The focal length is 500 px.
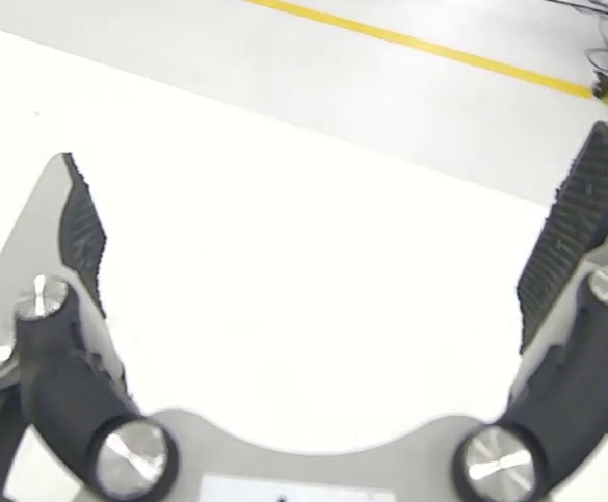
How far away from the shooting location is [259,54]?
6.033ft

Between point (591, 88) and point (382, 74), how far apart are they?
2.885 ft

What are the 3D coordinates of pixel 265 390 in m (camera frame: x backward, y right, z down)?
(-0.343, -0.022, 0.086)

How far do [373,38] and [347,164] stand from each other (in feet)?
5.753

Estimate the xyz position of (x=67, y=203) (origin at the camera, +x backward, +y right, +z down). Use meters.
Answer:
(-0.099, -0.046, -0.009)

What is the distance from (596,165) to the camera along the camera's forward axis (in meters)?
0.092

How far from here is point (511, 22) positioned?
2234mm

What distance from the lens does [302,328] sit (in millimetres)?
371

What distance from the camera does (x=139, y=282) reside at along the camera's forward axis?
0.374 meters

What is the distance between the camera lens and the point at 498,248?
1.411 feet

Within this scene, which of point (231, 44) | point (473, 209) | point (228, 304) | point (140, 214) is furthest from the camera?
point (231, 44)

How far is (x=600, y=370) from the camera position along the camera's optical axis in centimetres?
7.5

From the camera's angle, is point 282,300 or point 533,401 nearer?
point 533,401

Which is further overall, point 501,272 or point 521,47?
point 521,47

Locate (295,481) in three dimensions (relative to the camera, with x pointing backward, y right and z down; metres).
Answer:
(-0.064, -0.001, 0.026)

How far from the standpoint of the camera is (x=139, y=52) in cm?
175.5

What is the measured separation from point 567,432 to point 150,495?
0.052 m

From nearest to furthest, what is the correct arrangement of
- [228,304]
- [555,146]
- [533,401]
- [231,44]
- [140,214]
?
[533,401]
[228,304]
[140,214]
[555,146]
[231,44]

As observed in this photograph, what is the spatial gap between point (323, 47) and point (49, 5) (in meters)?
1.170

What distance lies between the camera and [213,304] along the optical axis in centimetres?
37.2

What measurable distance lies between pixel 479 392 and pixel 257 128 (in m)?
0.294

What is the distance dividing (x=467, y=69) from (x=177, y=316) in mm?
1915

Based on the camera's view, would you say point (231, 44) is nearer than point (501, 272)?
No
